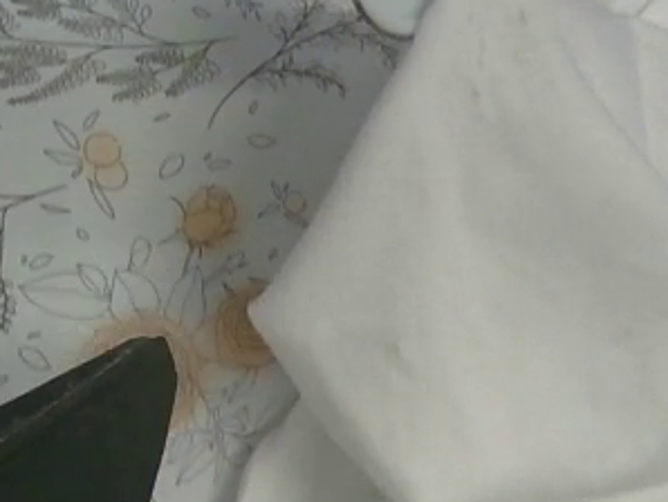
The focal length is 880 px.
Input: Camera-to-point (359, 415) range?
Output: About 23.9 cm
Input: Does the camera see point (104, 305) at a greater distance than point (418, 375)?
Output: Yes
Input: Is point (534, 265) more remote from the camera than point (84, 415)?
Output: Yes
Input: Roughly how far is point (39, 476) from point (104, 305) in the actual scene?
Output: About 17.6 cm
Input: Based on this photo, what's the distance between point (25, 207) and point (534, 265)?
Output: About 14.9 cm
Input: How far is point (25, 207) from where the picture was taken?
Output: About 26.7 cm
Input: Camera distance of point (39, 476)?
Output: About 10.5 cm
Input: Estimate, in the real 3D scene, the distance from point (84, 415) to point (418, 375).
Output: About 13.1 cm
